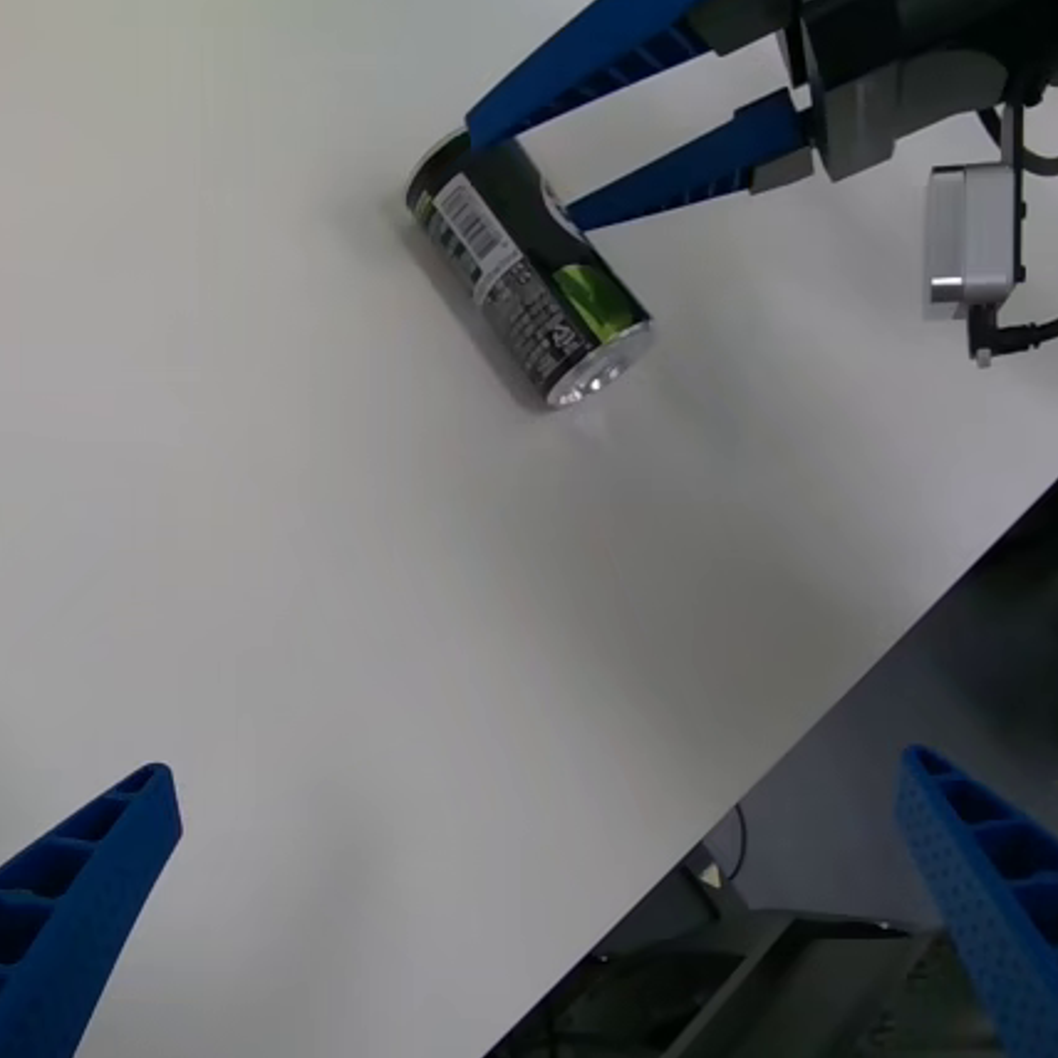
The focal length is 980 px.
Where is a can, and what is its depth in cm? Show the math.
Pixel: (556, 308)
Edges: (436, 146), (612, 380)
Apparent size = √((612 - 436)² + (380 - 146)²) = 293 px
Physical size ≈ 11.4 cm
Depth = focal length × physical size / apparent size = 980 × 11.4 / 293 = 38.1 cm
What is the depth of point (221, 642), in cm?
30.3
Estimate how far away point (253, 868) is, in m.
0.278
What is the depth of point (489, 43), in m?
0.480
